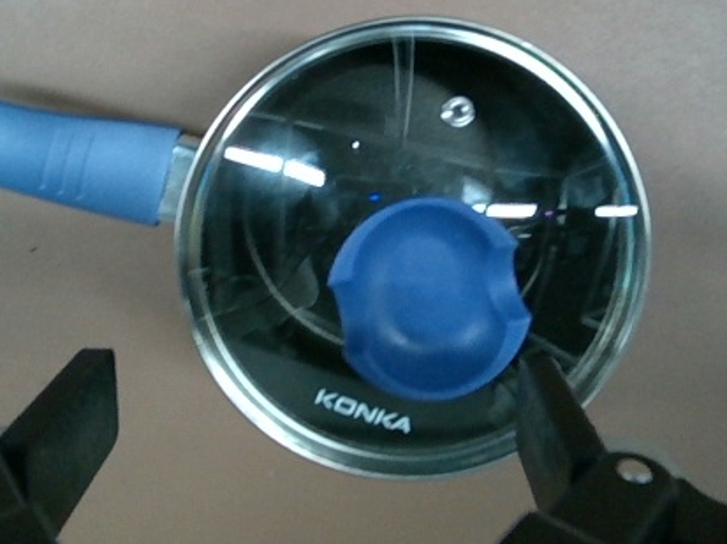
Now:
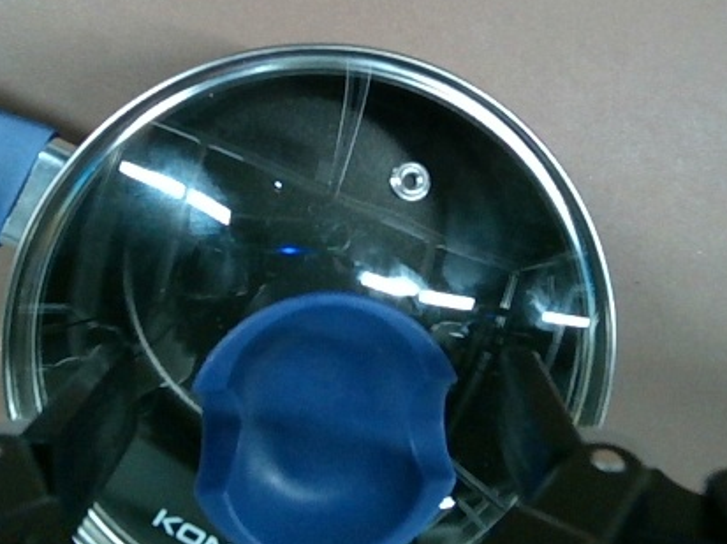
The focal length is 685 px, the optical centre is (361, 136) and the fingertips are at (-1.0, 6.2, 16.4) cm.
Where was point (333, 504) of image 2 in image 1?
[444, 350]
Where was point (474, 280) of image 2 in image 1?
[530, 190]
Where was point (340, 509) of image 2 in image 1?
[450, 353]
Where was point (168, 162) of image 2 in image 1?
[264, 142]
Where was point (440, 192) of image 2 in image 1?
[486, 118]
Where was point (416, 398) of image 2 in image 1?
[491, 263]
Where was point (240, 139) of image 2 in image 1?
[317, 112]
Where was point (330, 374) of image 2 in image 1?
[425, 255]
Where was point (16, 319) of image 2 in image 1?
[188, 281]
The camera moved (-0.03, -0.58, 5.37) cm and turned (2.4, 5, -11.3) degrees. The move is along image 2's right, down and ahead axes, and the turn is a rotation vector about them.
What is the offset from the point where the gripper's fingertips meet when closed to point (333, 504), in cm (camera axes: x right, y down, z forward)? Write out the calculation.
Same point in image 1: (444, 350)
Lens distortion: small
Without the rotation = (444, 350) rotated by (-2.4, -5, 11.3) degrees = (338, 387)
Shift in y = 387 - 504 = -117 px
Pixels from centre = 387 - 136 = 251 px
Depth = (focal length × move down - pixels from centre × move ahead) / shift = (685 × (-0.58) - 251 × 5.37) / (-117) = (-397.3 - 1347.87) / (-117) = -1745.17 / (-117) = 14.9 cm
Right of the camera = (x - centre x) × depth / focal length = (333 - 361) × 14.9 / 685 = -0.6 cm
Down from the camera = (y - centre y) × depth / focal length = (504 - 136) × 14.9 / 685 = 8.0 cm
Offset = (right, down, depth) - fingertips = (-0.6, 8.0, 14.9) - (-1.0, 6.2, 16.4) = (0.4, 1.8, -1.5) cm
Would closing now pinch that exact spot? maybe
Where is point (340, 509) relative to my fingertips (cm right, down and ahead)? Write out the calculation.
Same point in image 1: (450, 353)
Lens distortion: small
Without the rotation = (450, 353) rotated by (-2.4, -5, 11.3) degrees = (344, 391)
Shift in y = 391 - 509 = -118 px
Pixels from centre = 391 - 136 = 255 px
Depth = (focal length × move down - pixels from centre × move ahead) / shift = (685 × (-0.58) - 255 × 5.37) / (-118) = (-397.3 - 1369.35) / (-118) = -1766.65 / (-118) = 15.0 cm
Right of the camera = (x - centre x) × depth / focal length = (340 - 361) × 15.0 / 685 = -0.5 cm
Down from the camera = (y - centre y) × depth / focal length = (509 - 136) × 15.0 / 685 = 8.2 cm
Offset = (right, down, depth) - fingertips = (-0.5, 8.2, 15.0) - (-1.0, 6.2, 16.4) = (0.5, 2.0, -1.4) cm
Would closing now pinch that exact spot? no
